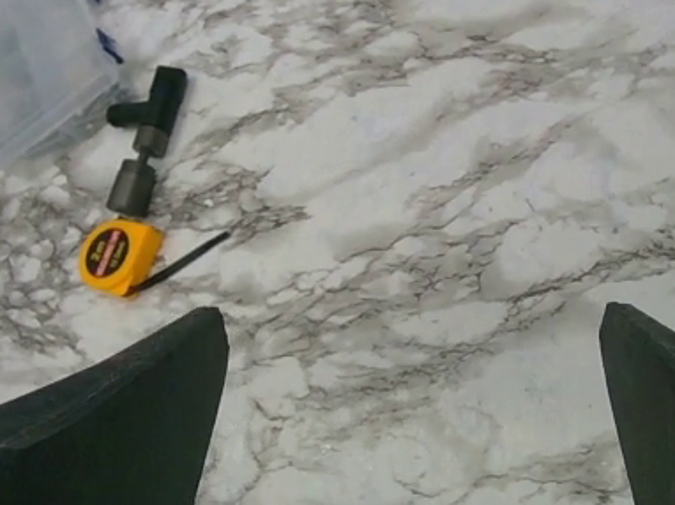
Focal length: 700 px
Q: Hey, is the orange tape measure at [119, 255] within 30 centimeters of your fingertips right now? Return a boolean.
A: false
